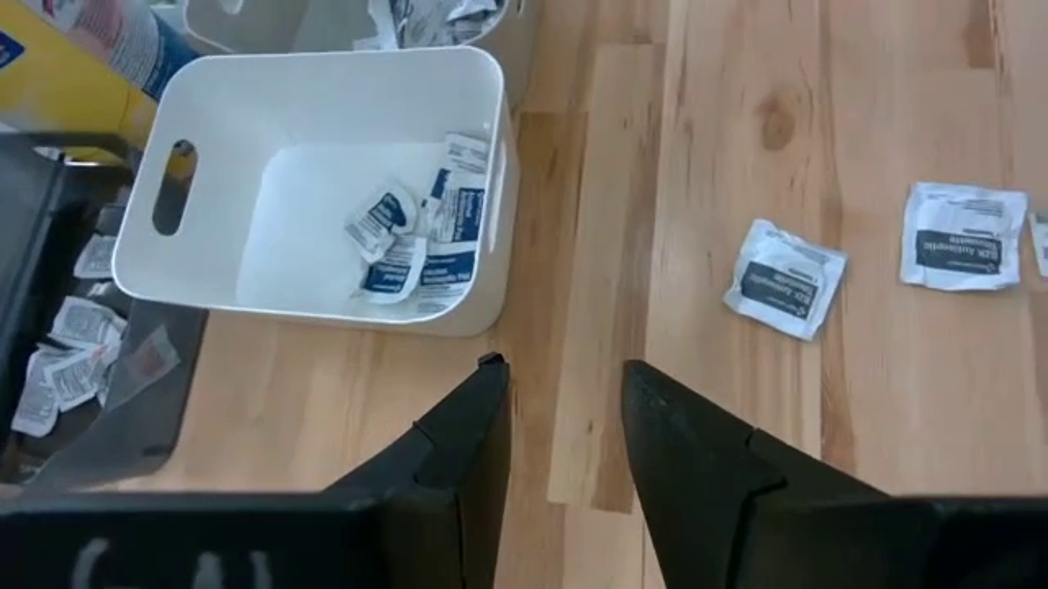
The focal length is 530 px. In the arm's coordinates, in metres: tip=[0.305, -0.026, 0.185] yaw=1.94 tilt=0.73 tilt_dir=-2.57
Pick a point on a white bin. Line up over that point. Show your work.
White bin: at (311, 180)
Spot straight below the gripper: (607, 456)
Error right in the image ≈ -0.184 m
Error up in the image ≈ 0.176 m
Image right, in the arm's axes = (cos(yaw), sin(yaw)) = (cos(1.94), sin(1.94)) = (-0.361, 0.933)
Image up, in the arm's axes = (-sin(yaw), cos(yaw)) = (-0.933, -0.361)
Move = error right × image right + error up × image up = -0.184 × (-0.361, 0.933) + 0.176 × (-0.933, -0.361) = (-0.098, -0.235) m
Goal = tip + move = (0.305, -0.026) + (-0.098, -0.235) = (0.207, -0.261) m
Distance to move = √((-0.098)² + (-0.235)²) = 0.255 m
Lined up already (within 0.02 m)? 0.255 ≥ 0.02, so no
